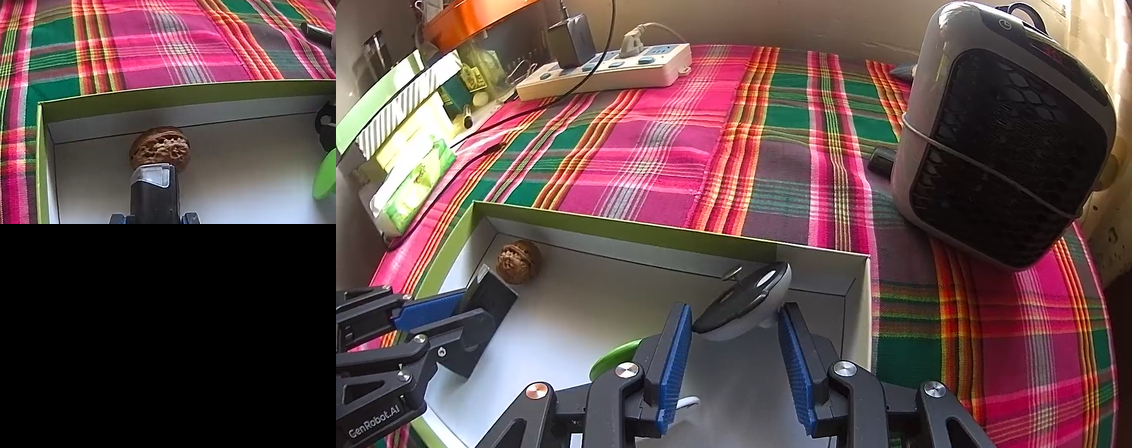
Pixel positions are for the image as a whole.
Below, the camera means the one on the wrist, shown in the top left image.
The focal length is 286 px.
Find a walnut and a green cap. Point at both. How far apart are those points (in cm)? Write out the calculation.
Walnut: at (159, 149), depth ≈ 13.3 cm
Green cap: at (331, 175), depth ≈ 13.4 cm
Offset in the image plane ≈ 9.6 cm
Depth offset = 13.4 − 13.3 = 0.1 cm
Total distance = √(offset in the image plane² + depth offset²) = √(9.6² + 0.1²) = 9.6 cm
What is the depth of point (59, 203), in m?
0.14
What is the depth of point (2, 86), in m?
0.18
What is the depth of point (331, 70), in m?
0.23
